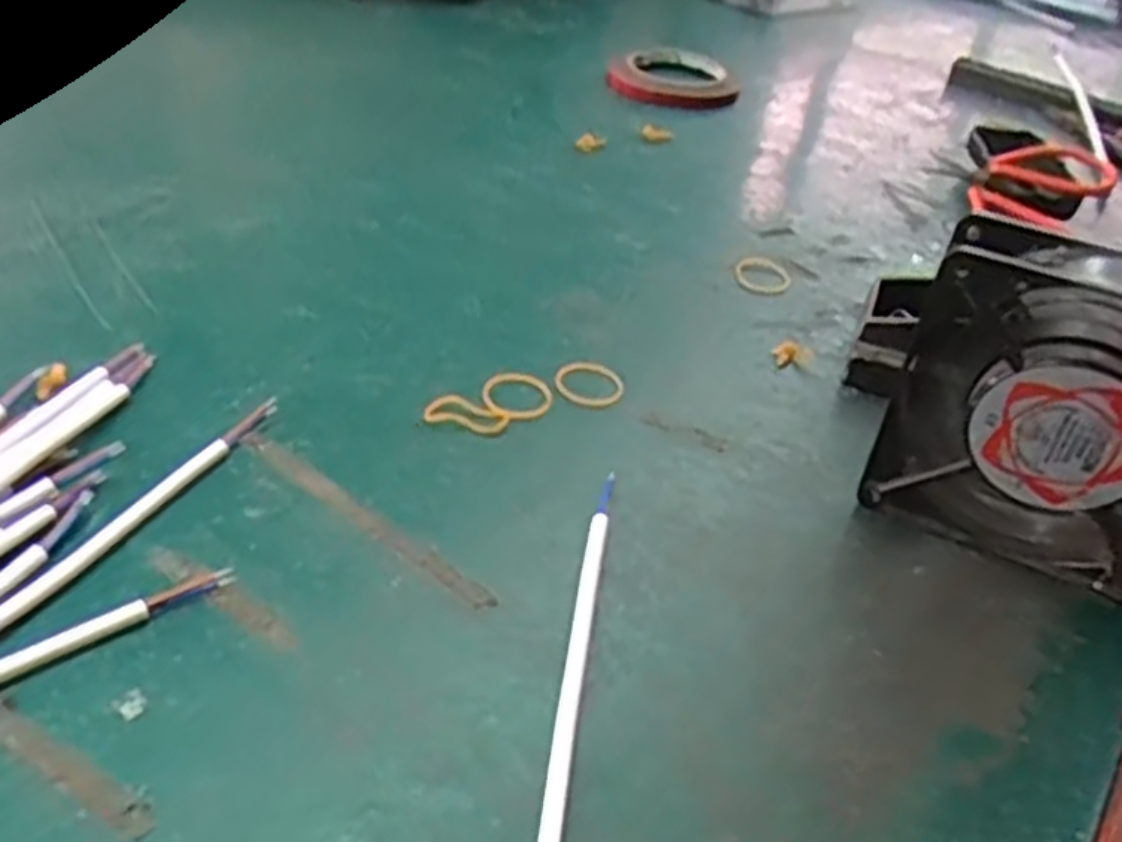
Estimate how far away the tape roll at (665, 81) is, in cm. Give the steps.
Edges: (606, 68), (740, 87)
Actual size ≈ 10.9 cm
Apparent size = √((740 − 606)² + (87 − 68)²) = 135 px
Focal length ≈ 1000 px
Depth = focal length × actual size / apparent size = 1000 × 10.9 / 135 = 80.7 cm
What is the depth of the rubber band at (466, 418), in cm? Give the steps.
Edges: (425, 406), (510, 424)
Actual size ≈ 3.7 cm
Apparent size = √((510 − 425)² + (424 − 406)²) = 87 px
Depth = focal length × actual size / apparent size = 1000 × 3.7 / 87 = 42.5 cm
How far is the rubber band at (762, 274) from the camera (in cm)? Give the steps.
Edges: (733, 271), (791, 281)
Actual size ≈ 3.3 cm
Apparent size = √((791 − 733)² + (281 − 271)²) = 59 px
Depth = focal length × actual size / apparent size = 1000 × 3.3 / 59 = 55.9 cm
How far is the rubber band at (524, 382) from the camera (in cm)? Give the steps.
Edges: (481, 396), (553, 396)
Actual size ≈ 3.2 cm
Apparent size = 553 − 481 = 72 px
Depth = focal length × actual size / apparent size = 1000 × 3.2 / 72 = 44.4 cm
